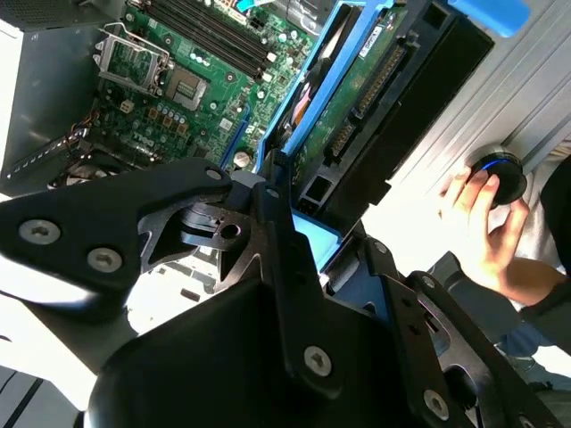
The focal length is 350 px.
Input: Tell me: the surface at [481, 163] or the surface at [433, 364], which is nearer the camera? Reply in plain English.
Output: When the surface at [481, 163] and the surface at [433, 364] are compared by distance to the camera, the closer is the surface at [433, 364].
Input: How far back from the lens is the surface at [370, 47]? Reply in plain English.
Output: The z-distance from the camera to the surface at [370, 47] is 4.8 inches.
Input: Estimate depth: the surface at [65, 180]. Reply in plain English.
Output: The photo places the surface at [65, 180] at a depth of 13.4 inches.
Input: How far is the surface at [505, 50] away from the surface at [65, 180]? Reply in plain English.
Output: The estimated distance from the surface at [65, 180] to the surface at [505, 50] is 19.1 inches.
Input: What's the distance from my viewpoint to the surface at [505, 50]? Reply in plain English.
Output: The distance between the lens and the surface at [505, 50] is 15.3 inches.
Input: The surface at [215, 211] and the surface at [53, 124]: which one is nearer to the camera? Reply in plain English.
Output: Of the surface at [215, 211] and the surface at [53, 124], the lower depth value goes to the surface at [215, 211].
